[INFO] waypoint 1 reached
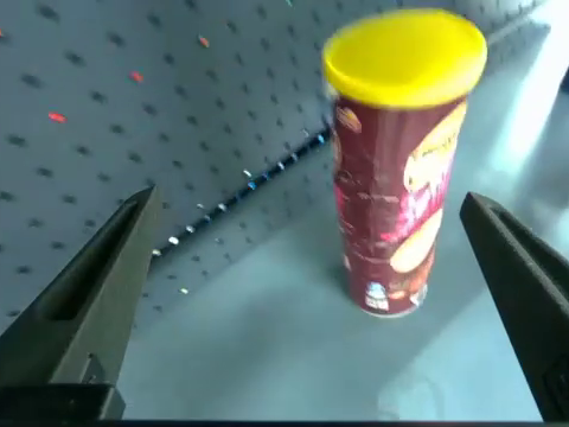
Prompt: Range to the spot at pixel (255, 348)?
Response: Around 0.323 meters.

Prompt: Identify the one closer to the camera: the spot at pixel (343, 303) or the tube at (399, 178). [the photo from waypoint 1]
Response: The tube at (399, 178).

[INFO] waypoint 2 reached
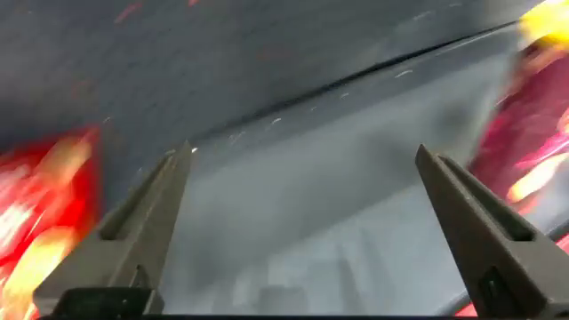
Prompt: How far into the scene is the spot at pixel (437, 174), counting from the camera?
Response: Around 0.110 meters.

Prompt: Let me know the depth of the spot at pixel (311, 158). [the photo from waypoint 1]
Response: Around 0.373 meters.

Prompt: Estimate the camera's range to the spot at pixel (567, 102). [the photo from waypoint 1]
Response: Around 0.440 meters.

